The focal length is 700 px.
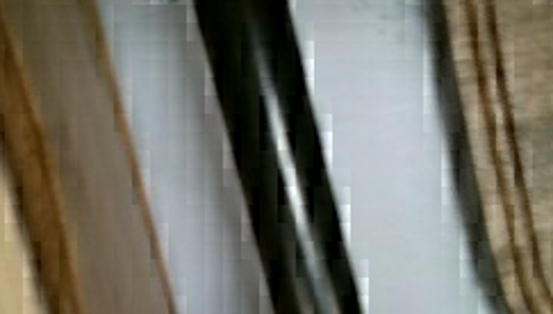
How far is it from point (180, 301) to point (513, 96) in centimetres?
13.2

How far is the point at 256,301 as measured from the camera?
0.250 m

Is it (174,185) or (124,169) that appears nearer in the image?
(124,169)

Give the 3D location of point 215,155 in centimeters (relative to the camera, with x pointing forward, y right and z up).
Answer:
(24.4, -2.1, 0.0)

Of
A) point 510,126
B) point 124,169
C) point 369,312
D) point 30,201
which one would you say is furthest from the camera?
point 369,312

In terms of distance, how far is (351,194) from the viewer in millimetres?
248

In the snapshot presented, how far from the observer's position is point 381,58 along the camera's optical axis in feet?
0.794

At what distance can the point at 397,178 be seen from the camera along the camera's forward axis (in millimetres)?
248

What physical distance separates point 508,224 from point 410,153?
0.039 meters

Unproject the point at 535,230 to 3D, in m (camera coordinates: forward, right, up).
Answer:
(0.237, 0.085, -0.024)

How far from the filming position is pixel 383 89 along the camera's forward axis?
0.243 metres

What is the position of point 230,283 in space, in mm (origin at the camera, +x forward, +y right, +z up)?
(249, -16, -45)

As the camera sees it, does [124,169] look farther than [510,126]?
No

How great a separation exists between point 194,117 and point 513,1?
10.9 cm

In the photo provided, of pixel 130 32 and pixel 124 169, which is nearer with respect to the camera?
pixel 124 169

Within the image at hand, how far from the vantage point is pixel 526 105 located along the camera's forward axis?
9.16 inches

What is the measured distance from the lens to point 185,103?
0.241 metres

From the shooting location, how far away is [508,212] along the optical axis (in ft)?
0.775

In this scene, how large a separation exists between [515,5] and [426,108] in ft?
0.137

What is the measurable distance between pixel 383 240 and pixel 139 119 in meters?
0.095

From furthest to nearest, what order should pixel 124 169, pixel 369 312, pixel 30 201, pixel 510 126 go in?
pixel 369 312
pixel 510 126
pixel 124 169
pixel 30 201

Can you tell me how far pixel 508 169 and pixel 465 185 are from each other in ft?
0.057

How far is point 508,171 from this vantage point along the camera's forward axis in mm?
235
